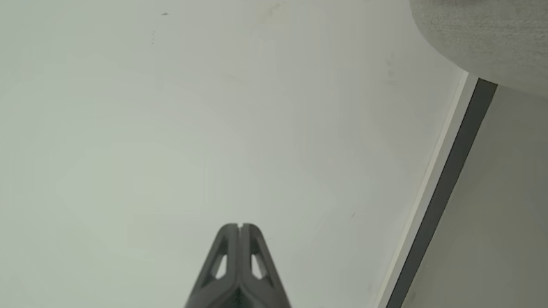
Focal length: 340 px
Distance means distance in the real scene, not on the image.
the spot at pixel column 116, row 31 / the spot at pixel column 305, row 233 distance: 51.2 centimeters.
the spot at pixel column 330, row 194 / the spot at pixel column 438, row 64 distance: 29.5 centimeters.
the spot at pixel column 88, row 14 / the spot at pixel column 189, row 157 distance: 27.5 centimeters.
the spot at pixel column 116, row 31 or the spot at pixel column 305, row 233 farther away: The spot at pixel column 305, row 233.
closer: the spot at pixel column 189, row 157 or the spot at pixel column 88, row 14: The spot at pixel column 88, row 14.
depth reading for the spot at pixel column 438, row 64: 64.2 centimeters.
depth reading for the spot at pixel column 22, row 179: 60.0 centimeters.
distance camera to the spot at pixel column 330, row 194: 69.7 centimeters.
